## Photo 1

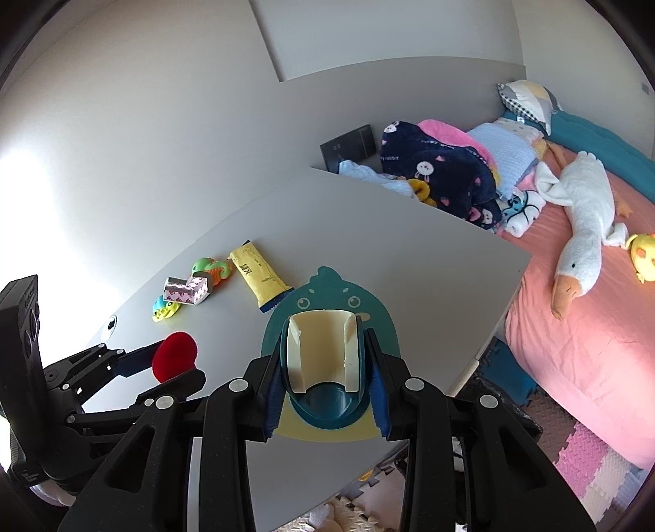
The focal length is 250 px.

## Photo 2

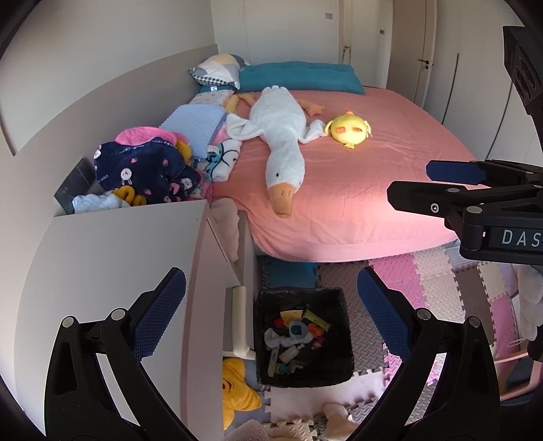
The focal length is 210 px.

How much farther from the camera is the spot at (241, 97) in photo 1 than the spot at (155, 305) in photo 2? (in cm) 30.3 centimetres.
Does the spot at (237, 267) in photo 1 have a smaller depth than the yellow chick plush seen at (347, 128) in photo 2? Yes.
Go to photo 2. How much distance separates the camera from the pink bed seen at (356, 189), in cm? 73.4 centimetres.
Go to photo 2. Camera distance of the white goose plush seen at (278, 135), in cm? 80.2 centimetres.
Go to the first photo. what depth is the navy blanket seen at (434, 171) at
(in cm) 47.5 centimetres.
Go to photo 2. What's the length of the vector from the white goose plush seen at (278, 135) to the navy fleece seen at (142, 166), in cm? 53.8 centimetres.
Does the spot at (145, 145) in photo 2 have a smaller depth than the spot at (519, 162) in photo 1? Yes.
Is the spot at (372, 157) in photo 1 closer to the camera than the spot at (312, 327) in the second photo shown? Yes.
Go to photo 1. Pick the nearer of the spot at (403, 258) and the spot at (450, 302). The spot at (450, 302).
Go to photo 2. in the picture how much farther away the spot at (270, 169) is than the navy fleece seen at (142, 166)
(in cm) 24.4 centimetres.
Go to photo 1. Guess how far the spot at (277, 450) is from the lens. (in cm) 18.7 centimetres.
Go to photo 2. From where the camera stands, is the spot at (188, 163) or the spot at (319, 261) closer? The spot at (188, 163).
